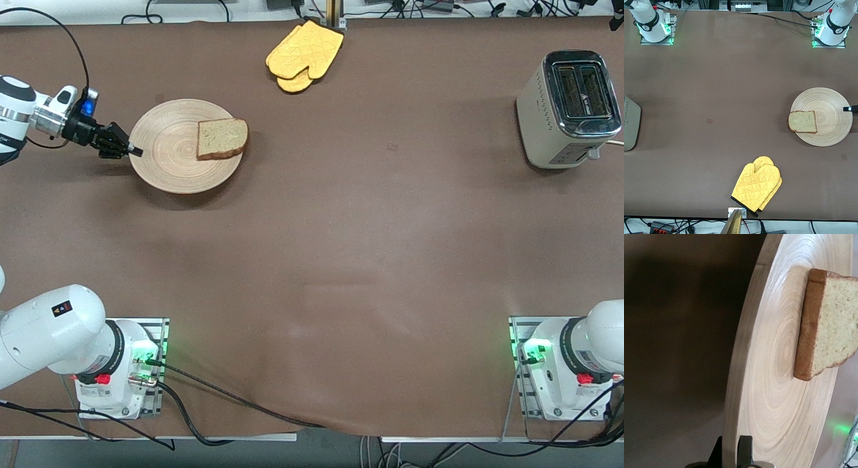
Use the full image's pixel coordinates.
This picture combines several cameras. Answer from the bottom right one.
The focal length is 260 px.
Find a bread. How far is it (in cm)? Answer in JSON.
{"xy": [832, 324], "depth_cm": 26.8}
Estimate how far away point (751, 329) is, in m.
0.117
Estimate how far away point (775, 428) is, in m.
0.251
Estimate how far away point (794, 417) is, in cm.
28.7
